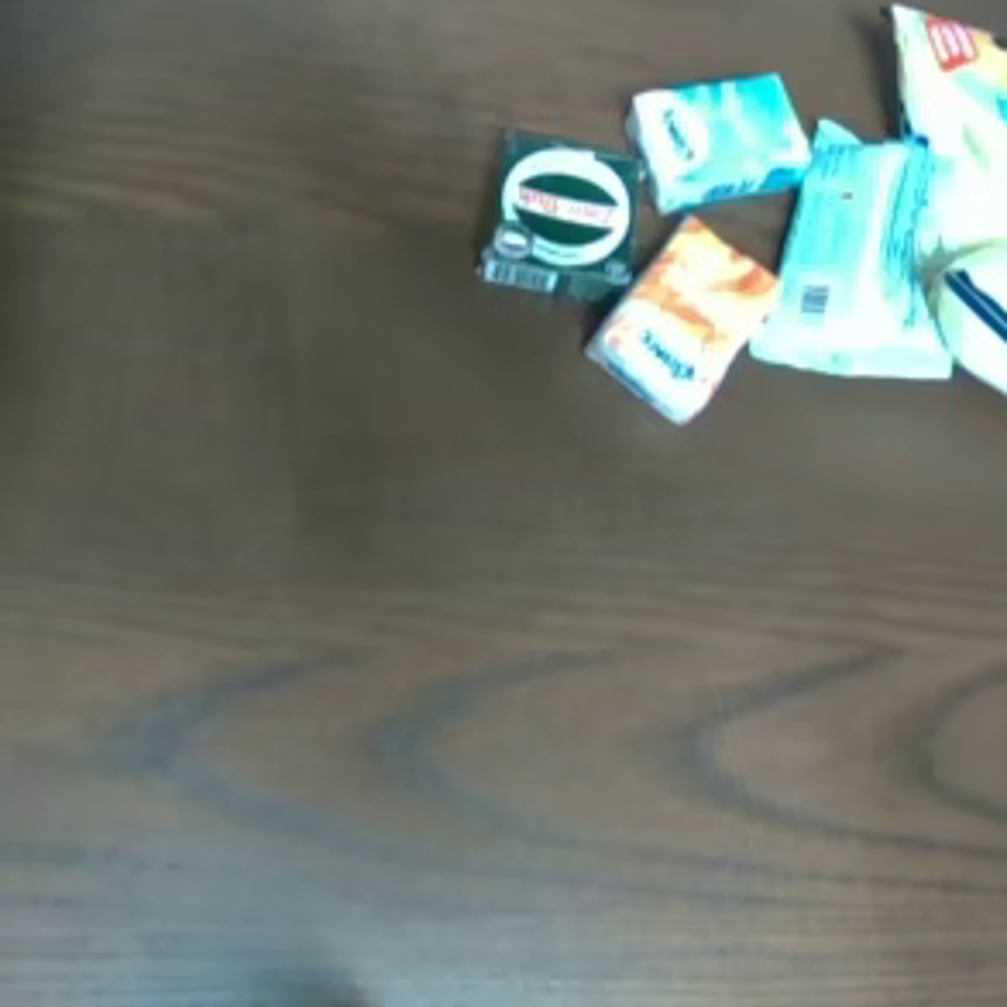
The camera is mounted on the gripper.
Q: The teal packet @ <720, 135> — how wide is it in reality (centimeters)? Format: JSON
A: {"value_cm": 7.3}
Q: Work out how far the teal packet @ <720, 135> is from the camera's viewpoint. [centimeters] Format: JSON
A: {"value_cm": 49.5}
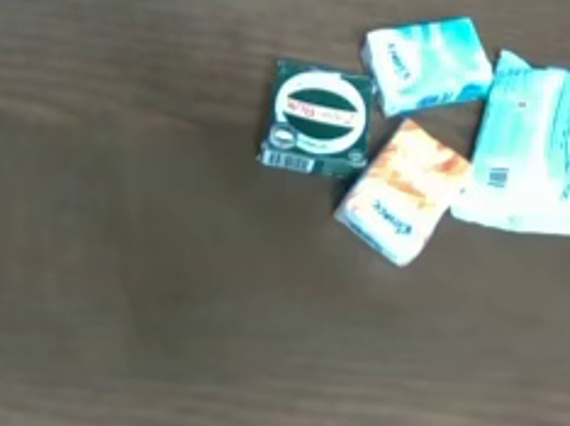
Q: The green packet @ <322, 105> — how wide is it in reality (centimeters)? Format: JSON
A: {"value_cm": 5.7}
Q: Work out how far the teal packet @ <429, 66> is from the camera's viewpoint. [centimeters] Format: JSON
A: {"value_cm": 49.5}
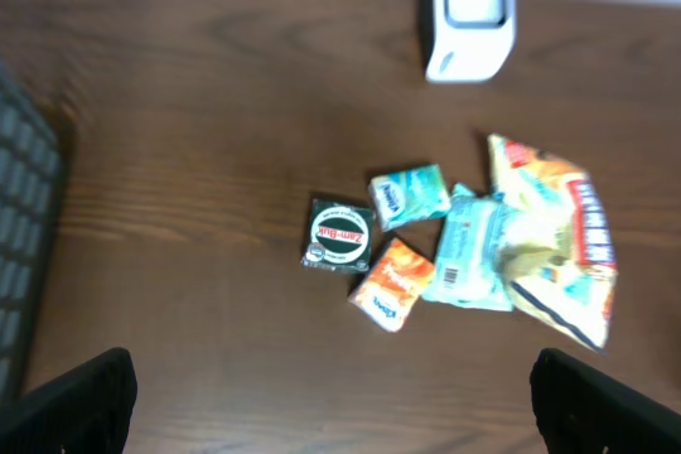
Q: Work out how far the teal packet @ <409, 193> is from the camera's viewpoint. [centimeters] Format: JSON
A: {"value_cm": 40.5}
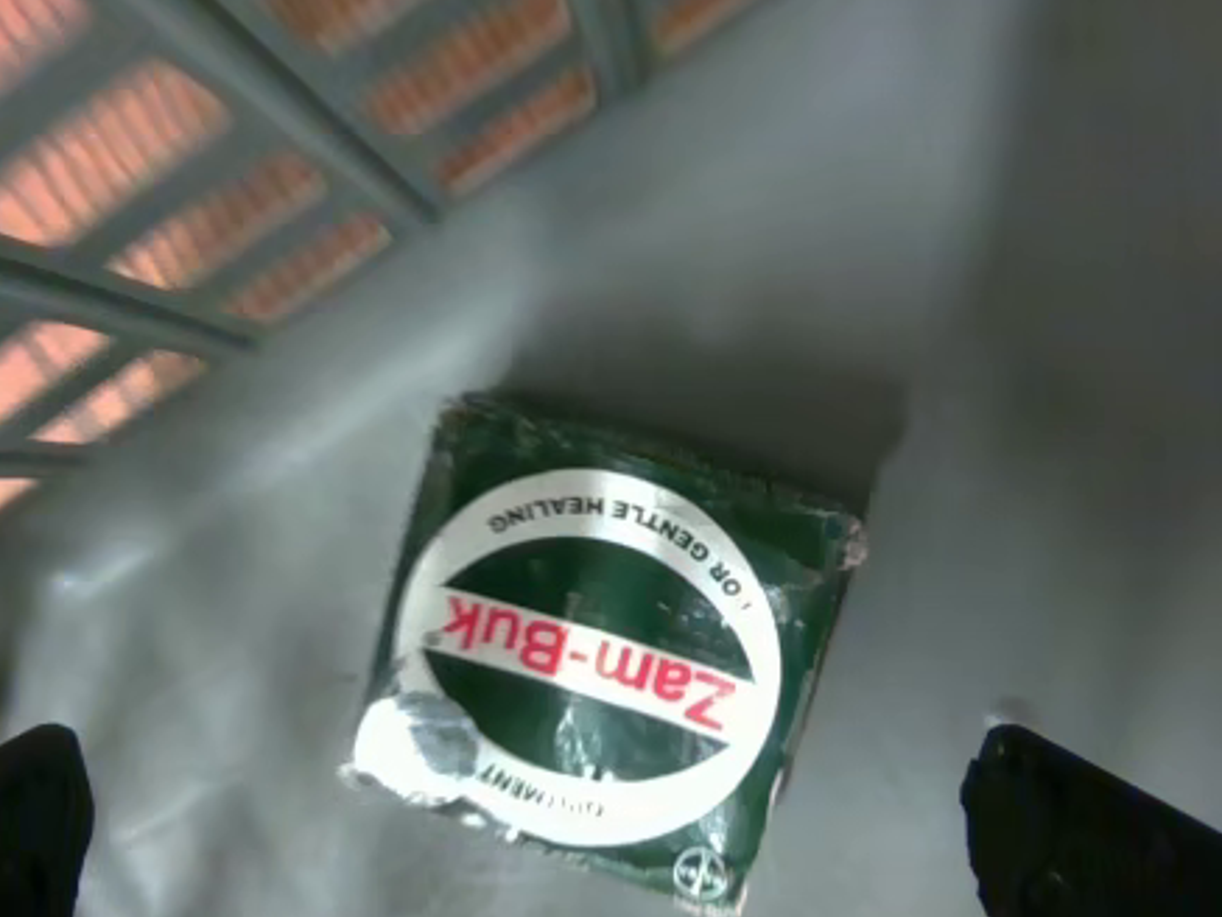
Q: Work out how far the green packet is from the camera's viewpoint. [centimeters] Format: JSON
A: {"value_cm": 13.4}
